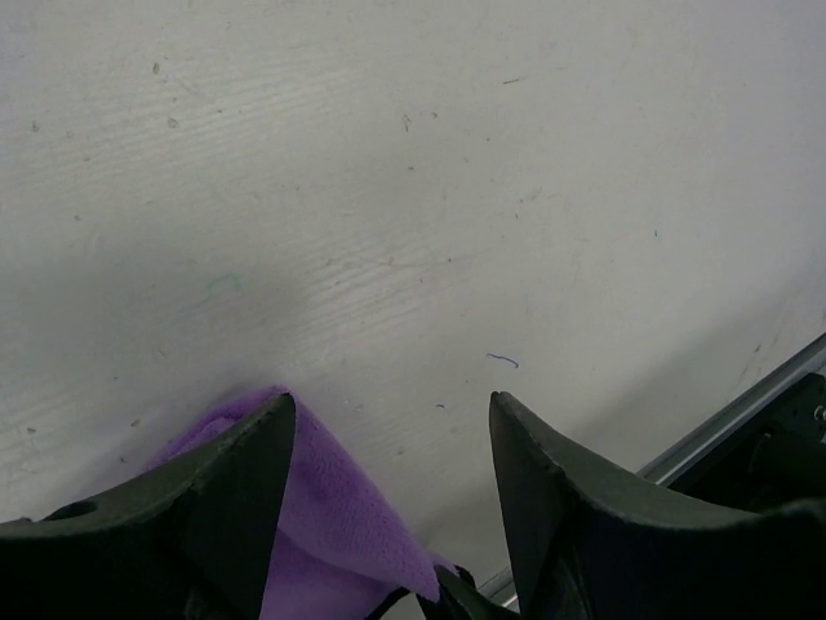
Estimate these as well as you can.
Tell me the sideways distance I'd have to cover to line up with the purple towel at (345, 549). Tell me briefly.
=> 2.3 centimeters to the left, approximately.
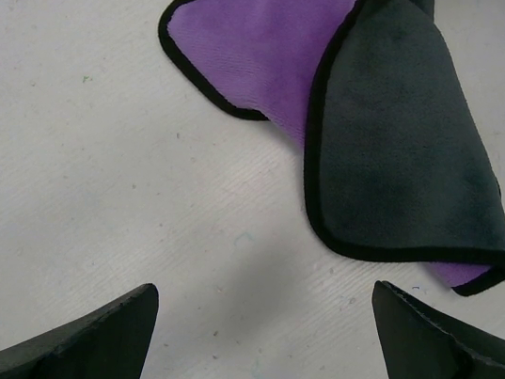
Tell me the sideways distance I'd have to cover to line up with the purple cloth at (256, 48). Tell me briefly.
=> 1.1 centimeters to the left, approximately.
